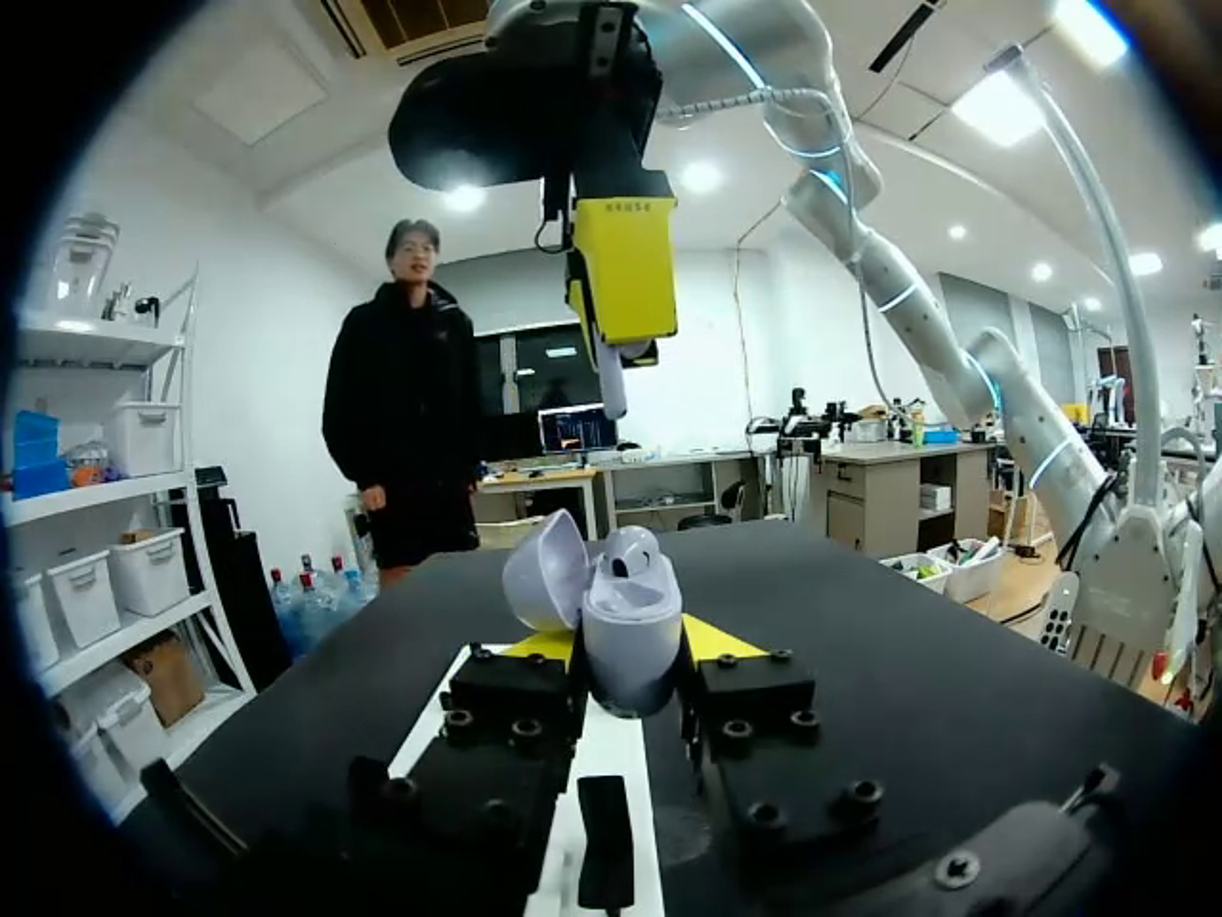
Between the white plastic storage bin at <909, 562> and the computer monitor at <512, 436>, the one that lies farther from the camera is the computer monitor.
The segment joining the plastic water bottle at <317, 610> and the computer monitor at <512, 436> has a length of 1810 mm.
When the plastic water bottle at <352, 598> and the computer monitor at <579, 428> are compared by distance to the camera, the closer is the plastic water bottle.
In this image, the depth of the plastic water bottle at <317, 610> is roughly 1255 mm.
